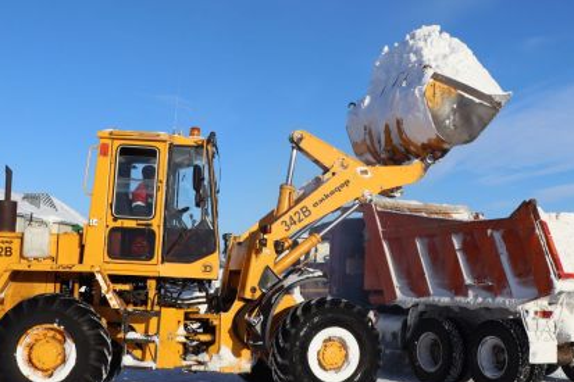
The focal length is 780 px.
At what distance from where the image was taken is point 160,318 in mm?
8146

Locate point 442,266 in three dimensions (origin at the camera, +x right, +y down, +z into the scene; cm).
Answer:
(195, 94, 966)

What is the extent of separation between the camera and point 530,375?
28.8ft

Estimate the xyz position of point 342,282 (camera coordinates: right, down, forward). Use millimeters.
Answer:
(832, 1366, 11556)

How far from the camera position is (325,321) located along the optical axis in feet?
26.1

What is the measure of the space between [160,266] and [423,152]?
3216 mm

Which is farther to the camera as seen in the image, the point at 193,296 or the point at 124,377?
the point at 124,377

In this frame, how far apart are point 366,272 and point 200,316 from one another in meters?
3.28

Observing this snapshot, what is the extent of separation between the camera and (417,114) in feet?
28.1

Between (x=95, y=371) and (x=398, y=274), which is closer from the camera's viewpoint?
(x=95, y=371)

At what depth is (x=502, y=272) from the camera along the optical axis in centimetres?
882

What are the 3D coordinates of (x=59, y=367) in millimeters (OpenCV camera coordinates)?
(-2217, 1722, 7763)

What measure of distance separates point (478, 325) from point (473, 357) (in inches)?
14.9

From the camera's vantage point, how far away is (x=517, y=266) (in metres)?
8.67

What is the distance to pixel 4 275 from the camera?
8.29 meters

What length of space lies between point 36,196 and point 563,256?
4597 centimetres

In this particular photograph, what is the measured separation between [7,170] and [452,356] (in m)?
5.55

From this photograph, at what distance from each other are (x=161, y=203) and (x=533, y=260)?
161 inches

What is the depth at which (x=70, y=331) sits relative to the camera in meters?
7.73

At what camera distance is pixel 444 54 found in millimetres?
8706

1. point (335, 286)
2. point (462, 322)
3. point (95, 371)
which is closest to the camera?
point (95, 371)

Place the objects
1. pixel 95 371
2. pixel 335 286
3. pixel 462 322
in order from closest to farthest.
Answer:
pixel 95 371, pixel 462 322, pixel 335 286
